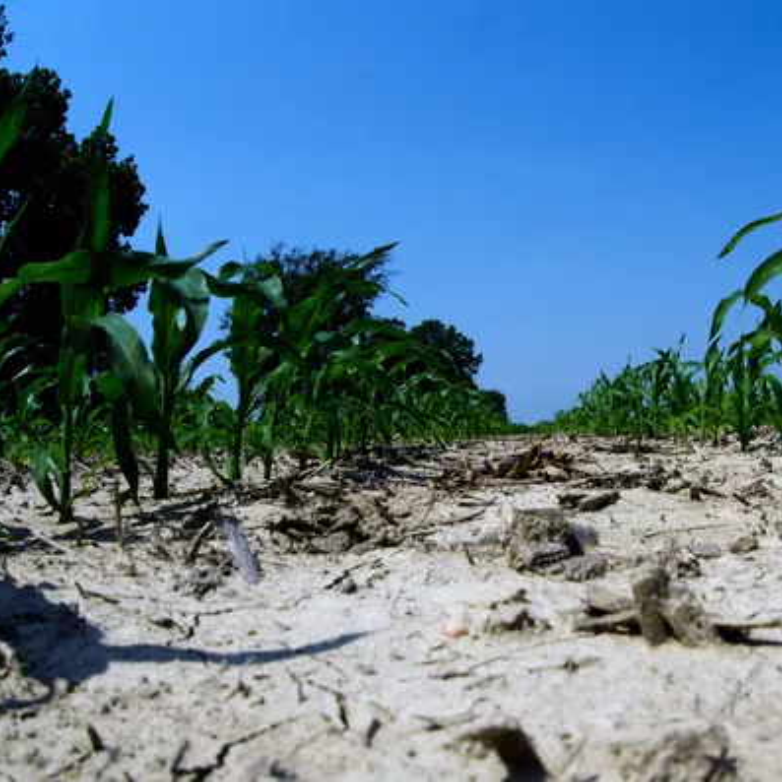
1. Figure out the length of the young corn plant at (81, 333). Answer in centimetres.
27 cm
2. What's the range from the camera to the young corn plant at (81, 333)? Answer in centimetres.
79 cm
